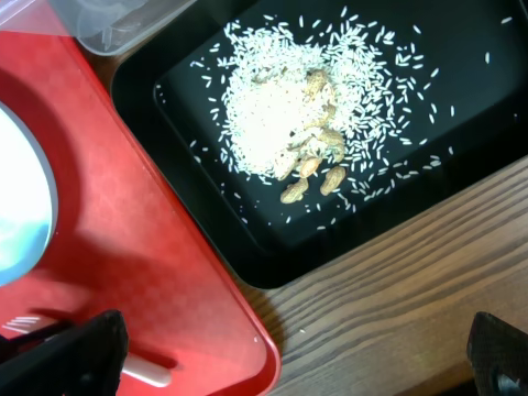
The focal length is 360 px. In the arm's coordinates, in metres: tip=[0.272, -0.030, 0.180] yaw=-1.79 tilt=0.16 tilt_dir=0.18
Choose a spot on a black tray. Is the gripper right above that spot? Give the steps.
Black tray: at (526, 98)
Where the gripper would land: (313, 175)
Error right in the image ≈ 0.148 m
Error up in the image ≈ 0.059 m
Image right, in the arm's axes = (cos(yaw), sin(yaw)) = (cos(-1.79), sin(-1.79)) = (-0.217, -0.976)
Image up, in the arm's axes = (-sin(yaw), cos(yaw)) = (0.976, -0.217)
Move = error right * image right + error up * image up = 0.148 * (-0.217, -0.976) + 0.059 * (0.976, -0.217) = (0.025, -0.157) m
Goal = tip + move = (0.272, -0.030) + (0.025, -0.157) = (0.297, -0.187) m
Length of the move = sqrt(0.025^2 + (-0.157)^2) = 0.159 m
Lined up (within 0.02 m)? 0.159 >= 0.02, so no
